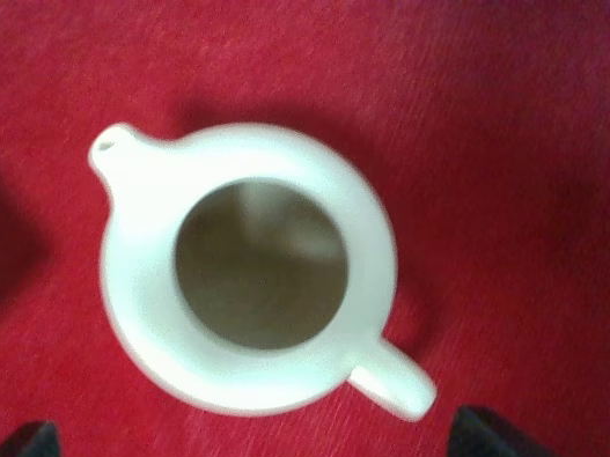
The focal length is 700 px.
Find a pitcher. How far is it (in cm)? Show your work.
Location: (145, 295)
Endpoints: (100, 272), (396, 272)
Size in the image = 396 - 100 = 296 px
Real size: about 8.1 cm
Depth = focal length * real size / size in the image = 700 * 8.1 / 296 = 19.2 cm
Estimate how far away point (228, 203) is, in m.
0.231
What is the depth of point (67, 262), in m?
0.232
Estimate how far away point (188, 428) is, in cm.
24.1
